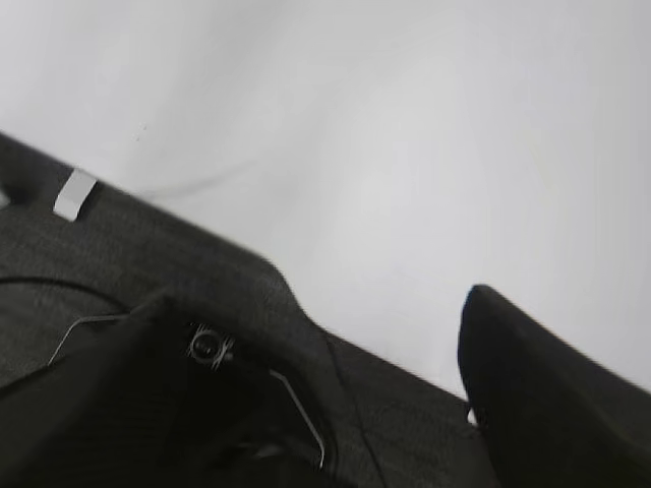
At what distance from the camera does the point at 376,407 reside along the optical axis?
917 millimetres

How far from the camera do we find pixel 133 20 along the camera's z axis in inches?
16.04

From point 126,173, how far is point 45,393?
31.6cm

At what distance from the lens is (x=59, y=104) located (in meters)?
0.393

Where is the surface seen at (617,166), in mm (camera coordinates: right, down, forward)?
(189, -39, 328)

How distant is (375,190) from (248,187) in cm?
9.0

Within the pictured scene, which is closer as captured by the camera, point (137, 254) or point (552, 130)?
point (552, 130)

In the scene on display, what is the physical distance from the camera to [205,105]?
0.377 m

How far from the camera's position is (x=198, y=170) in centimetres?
36.2

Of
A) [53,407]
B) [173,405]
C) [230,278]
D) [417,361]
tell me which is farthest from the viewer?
[230,278]

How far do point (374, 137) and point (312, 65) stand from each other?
0.077 meters

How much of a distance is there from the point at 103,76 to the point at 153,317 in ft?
1.158

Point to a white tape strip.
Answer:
[73, 193]

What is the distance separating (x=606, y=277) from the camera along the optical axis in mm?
309

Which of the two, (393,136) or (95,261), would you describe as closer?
(393,136)

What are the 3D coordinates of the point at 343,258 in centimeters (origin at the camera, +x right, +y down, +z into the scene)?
(1.0, 2.2, 33.1)

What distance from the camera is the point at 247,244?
342 mm

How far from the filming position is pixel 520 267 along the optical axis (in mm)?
317
